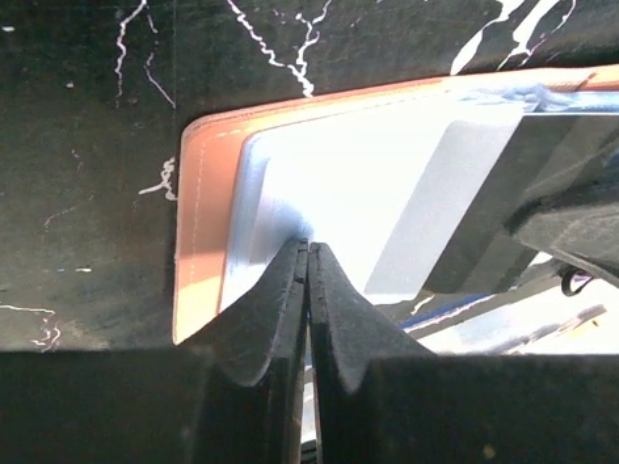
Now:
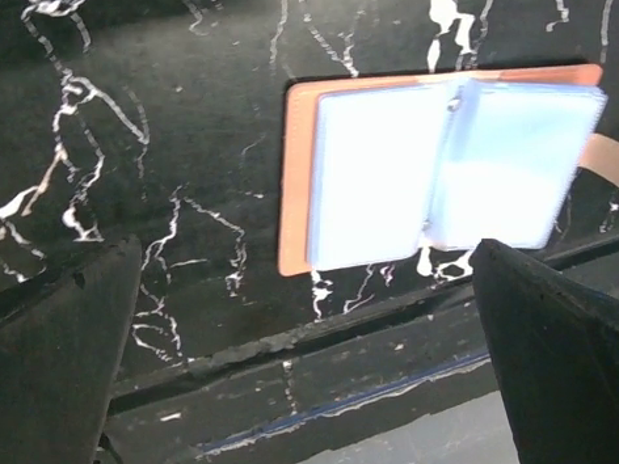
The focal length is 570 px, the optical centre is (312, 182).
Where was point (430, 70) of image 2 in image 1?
[448, 79]
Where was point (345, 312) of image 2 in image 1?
hidden
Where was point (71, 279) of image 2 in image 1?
on the gripper
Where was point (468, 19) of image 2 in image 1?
out of view
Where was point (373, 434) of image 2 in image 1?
hidden
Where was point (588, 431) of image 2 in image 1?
on the gripper
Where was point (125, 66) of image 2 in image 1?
out of view
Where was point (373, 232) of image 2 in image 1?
hidden
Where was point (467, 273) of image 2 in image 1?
hidden
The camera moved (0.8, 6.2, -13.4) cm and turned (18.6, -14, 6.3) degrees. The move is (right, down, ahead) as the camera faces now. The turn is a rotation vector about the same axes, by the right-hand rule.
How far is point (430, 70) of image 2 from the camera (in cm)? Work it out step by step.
In image 1: (448, 79)
Lens distortion: small
Without the rotation = (448, 79) rotated by (-18.6, 14, -6.3) degrees = (603, 242)
Parallax in x = 603 - 430 = 173 px
Pixels from centre = 603 - 312 = 291 px
Depth = (focal length * move right - pixels from centre * move ahead) / parallax = (570 * 0.8 - 291 * (-13.4)) / 173 = (456 - (-3899.4)) / 173 = 4355.4 / 173 = 25.2 cm
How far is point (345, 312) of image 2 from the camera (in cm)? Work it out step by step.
In image 1: hidden, so can't triangulate
Depth: about 33.4 cm
